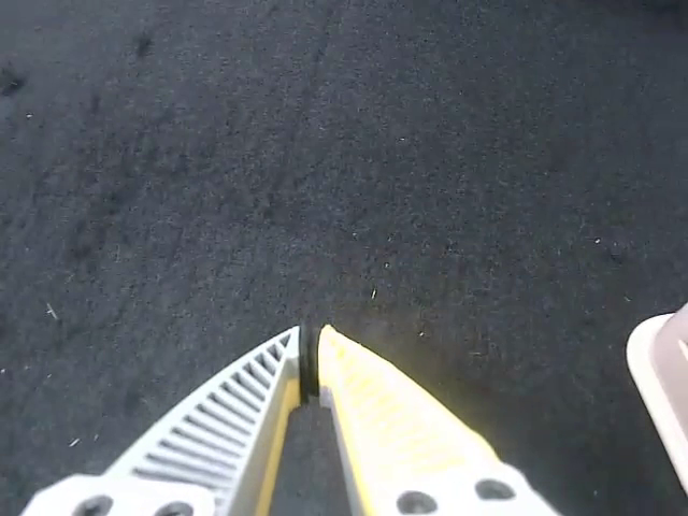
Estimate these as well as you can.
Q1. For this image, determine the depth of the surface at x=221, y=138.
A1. 23.0 cm

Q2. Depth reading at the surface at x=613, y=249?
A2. 19.7 cm

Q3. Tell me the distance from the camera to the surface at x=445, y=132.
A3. 22.8 cm

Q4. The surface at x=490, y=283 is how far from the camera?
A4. 19.3 cm

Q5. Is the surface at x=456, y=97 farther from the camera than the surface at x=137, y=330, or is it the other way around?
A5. the surface at x=456, y=97

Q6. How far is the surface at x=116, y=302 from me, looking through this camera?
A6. 19.5 cm

